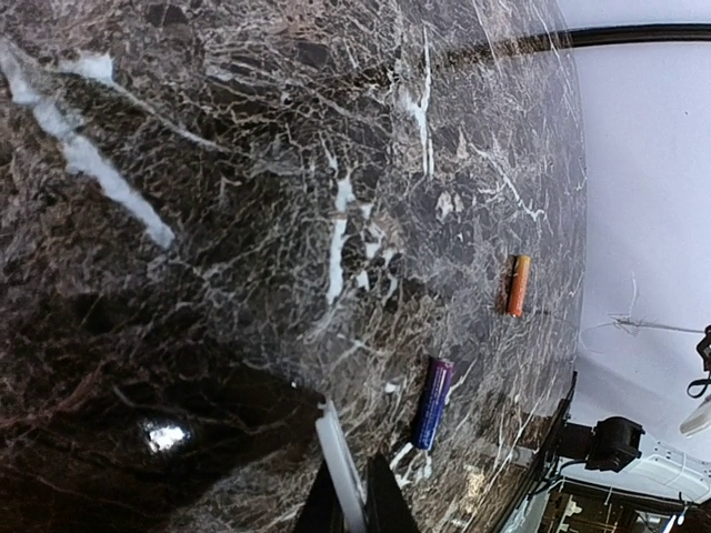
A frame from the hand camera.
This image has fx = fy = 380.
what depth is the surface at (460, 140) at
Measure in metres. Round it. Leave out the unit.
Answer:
0.18
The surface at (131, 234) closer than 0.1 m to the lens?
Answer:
yes
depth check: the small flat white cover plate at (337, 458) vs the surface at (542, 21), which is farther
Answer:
surface at (542, 21)
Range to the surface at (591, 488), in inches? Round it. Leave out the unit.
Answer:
26
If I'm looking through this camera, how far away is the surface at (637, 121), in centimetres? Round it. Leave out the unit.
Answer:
57
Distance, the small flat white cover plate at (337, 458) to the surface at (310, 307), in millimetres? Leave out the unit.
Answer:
44
